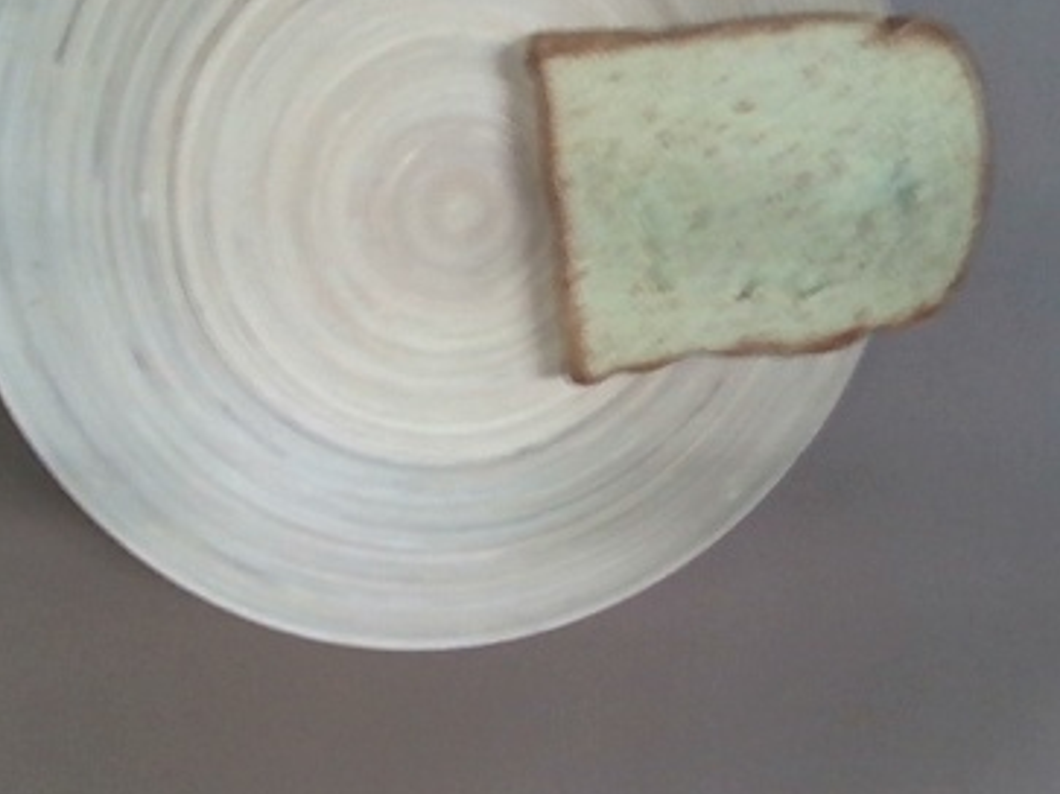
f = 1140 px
Operator: Would you say the bread @ (766, 179) is wider than 7cm?
Robot: Yes.
Operator: What's the range from the camera to the bread @ (766, 179)?
Robot: Approx. 36.8cm.
